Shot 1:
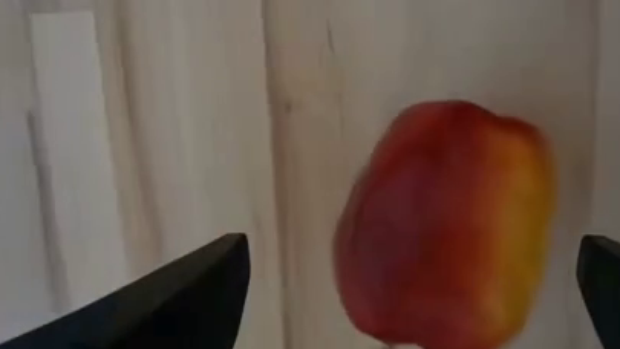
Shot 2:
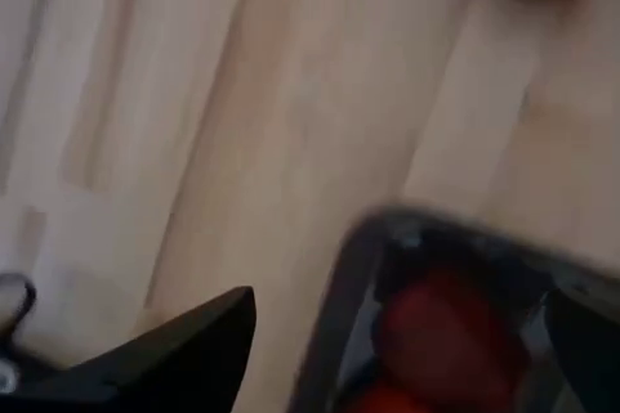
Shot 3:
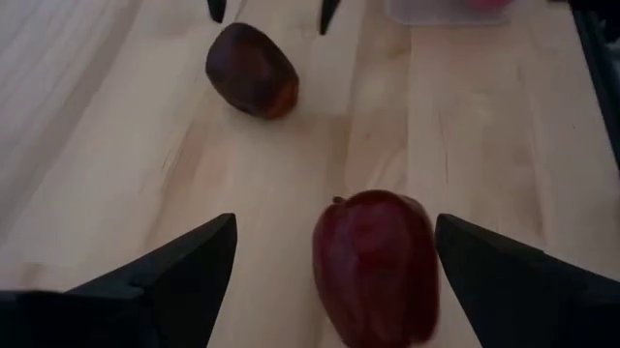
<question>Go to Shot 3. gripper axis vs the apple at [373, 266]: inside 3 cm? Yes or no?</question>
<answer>no</answer>
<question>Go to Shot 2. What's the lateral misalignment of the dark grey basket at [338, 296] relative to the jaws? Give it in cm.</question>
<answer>Roughly 3.0 cm left for the dark grey basket at [338, 296].</answer>
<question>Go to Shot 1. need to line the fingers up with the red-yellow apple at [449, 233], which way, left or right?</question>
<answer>Right, that's it.</answer>
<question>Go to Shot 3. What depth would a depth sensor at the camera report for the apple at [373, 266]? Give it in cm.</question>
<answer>The depth is 16.1 cm.</answer>
